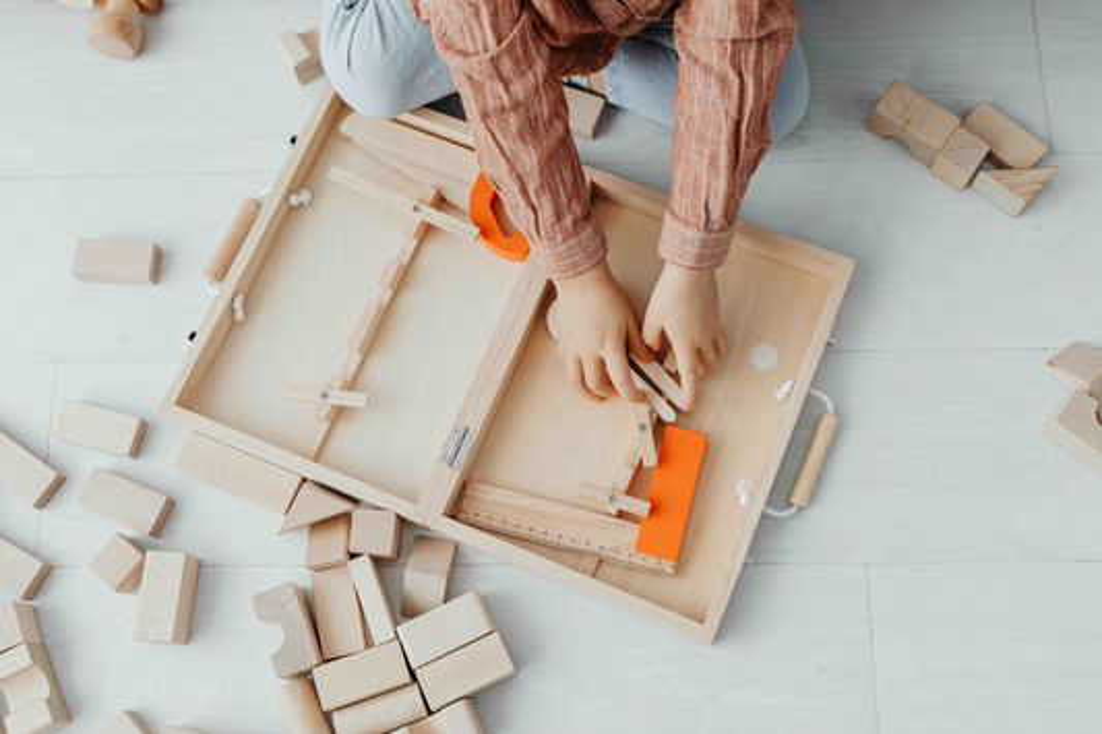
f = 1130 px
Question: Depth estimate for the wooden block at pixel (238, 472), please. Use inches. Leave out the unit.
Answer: 34

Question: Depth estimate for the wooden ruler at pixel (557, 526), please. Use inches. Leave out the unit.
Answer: 33

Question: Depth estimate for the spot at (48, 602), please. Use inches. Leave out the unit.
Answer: 35

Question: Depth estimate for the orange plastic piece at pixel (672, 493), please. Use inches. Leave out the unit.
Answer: 33

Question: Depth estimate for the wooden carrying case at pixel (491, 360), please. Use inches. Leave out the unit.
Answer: 33

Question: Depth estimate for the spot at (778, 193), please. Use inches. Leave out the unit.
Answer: 36

